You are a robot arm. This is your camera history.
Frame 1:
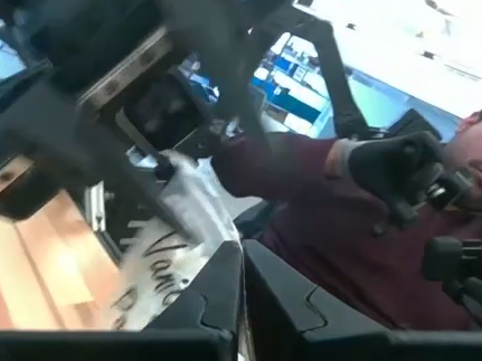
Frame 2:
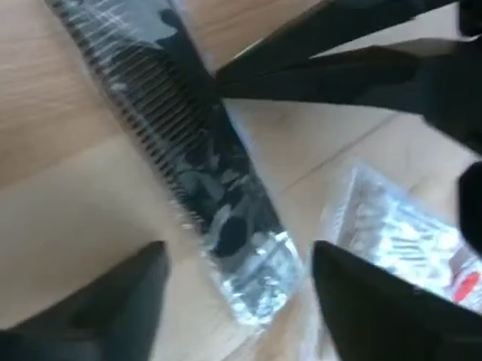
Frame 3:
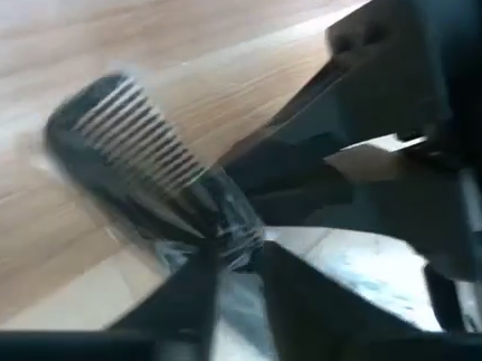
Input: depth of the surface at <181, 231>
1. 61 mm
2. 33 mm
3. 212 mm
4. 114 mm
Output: 4
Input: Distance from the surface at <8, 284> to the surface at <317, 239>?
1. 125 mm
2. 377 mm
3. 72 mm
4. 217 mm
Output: 1
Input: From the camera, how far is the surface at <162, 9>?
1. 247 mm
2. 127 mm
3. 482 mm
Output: 2
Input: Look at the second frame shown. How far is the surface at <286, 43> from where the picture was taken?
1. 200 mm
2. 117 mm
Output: 2
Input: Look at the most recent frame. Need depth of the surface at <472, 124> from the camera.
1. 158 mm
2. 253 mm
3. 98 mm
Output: 3
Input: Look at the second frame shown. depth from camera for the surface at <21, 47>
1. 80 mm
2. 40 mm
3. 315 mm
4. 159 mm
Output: 1
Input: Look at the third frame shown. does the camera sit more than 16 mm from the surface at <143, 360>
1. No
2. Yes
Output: 2
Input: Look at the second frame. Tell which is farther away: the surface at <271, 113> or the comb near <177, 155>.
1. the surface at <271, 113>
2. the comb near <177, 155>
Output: 1
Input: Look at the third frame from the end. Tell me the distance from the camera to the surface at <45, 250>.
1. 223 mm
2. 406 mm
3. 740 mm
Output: 2
